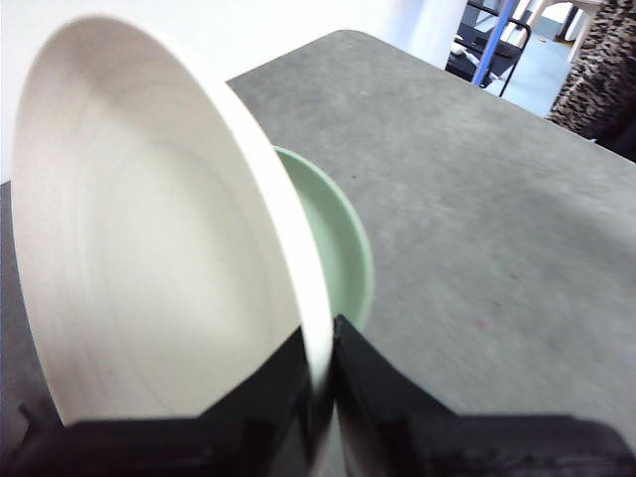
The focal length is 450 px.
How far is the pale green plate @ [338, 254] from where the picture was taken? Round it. 36 cm
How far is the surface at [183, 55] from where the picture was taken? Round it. 12 cm
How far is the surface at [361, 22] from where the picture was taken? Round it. 98 cm
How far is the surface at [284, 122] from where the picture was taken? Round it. 69 cm
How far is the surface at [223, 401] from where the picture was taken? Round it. 8 cm
